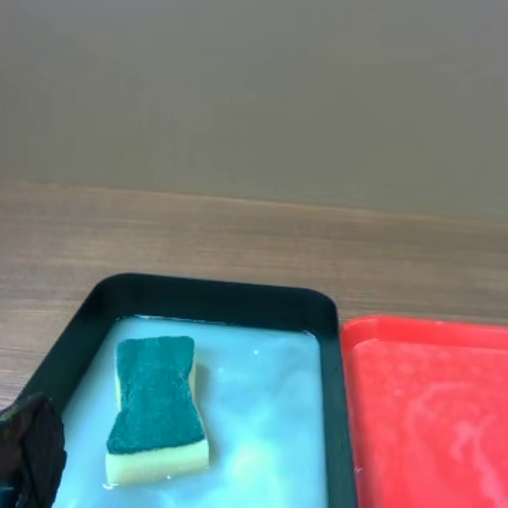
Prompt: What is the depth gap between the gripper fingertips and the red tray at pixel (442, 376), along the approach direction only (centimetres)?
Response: 20.6

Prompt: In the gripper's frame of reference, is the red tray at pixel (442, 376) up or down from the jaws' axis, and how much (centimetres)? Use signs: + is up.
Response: -16.7

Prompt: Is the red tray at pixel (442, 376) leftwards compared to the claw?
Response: No.

